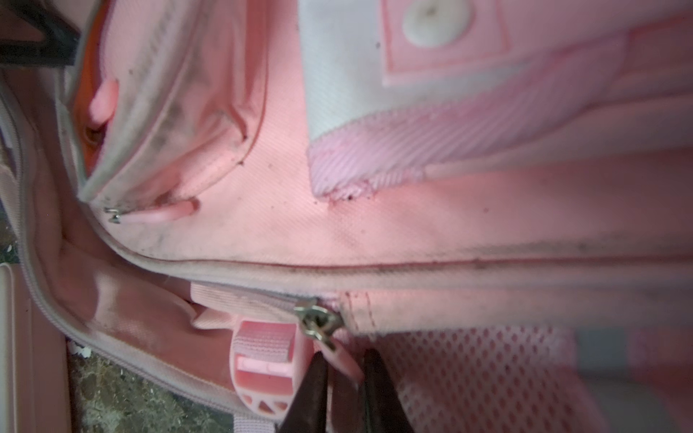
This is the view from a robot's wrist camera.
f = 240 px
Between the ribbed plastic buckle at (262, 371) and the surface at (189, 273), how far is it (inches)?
1.8
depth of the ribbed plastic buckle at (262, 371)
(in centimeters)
9.0
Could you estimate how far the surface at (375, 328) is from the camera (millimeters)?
74
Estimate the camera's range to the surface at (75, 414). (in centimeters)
17.0
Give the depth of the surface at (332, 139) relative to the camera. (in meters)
0.063
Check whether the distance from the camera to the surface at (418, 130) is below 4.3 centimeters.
No
